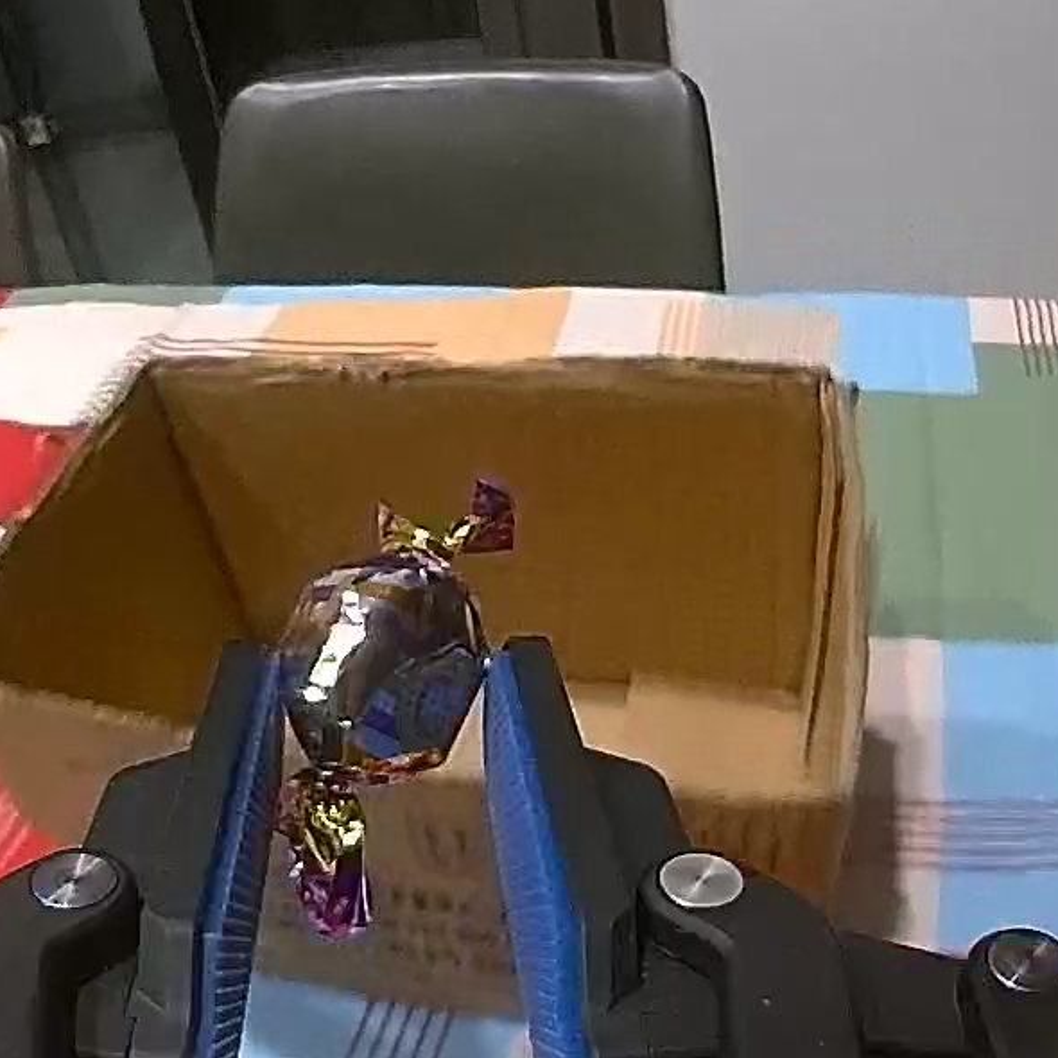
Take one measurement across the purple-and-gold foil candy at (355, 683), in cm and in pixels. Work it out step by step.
True span ≈ 2.2 cm
Edge pixels: (276, 646), (457, 732)
Span in pixels = sqrt((457 - 276)^2 + (732 - 646)^2) = 200 px
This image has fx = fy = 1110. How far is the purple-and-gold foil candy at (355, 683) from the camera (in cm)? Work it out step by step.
Distance = focal length * true span / span in pixels = 1110 * 2.2 / 200 = 12.2 cm
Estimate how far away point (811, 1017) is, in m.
0.060
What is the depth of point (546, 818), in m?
0.087
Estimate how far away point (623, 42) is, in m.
1.337
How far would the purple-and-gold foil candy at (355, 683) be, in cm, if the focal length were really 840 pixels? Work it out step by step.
Distance = focal length * true span / span in pixels = 840 * 2.2 / 200 = 9.2 cm
